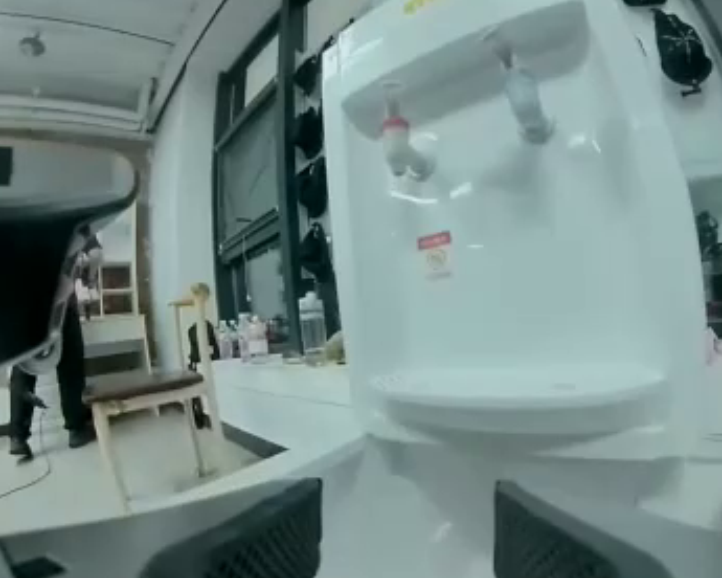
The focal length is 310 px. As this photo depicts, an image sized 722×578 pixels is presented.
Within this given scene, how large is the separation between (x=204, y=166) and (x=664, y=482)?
2.646 metres

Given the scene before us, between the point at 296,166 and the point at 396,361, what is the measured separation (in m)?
1.444

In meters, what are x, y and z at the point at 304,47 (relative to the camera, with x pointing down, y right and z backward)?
(-1.372, -0.357, -1.625)

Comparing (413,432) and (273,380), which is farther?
(273,380)

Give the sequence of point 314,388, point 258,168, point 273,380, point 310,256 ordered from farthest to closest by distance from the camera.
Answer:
1. point 258,168
2. point 310,256
3. point 273,380
4. point 314,388

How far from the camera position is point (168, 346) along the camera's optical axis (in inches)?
89.73

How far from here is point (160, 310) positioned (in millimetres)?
2420

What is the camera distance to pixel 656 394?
0.442 feet

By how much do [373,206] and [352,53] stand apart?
0.565 ft

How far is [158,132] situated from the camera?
109.83 inches

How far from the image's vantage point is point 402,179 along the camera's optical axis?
0.306 metres

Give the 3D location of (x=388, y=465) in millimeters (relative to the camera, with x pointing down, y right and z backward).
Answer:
(187, 24, -302)

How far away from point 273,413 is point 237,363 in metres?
0.398

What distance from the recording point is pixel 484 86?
0.249 meters

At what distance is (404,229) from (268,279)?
169.1cm

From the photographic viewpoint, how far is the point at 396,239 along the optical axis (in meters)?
0.307

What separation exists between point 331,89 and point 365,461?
396 millimetres

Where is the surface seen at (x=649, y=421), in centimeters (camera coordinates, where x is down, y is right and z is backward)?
(8.0, 18.0, -13.7)

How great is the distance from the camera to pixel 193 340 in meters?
1.802

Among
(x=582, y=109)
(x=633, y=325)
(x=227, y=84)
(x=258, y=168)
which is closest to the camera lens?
(x=633, y=325)

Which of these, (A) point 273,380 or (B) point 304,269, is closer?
(A) point 273,380

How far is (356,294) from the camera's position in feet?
0.986

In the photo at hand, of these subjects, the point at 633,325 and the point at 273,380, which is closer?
the point at 633,325
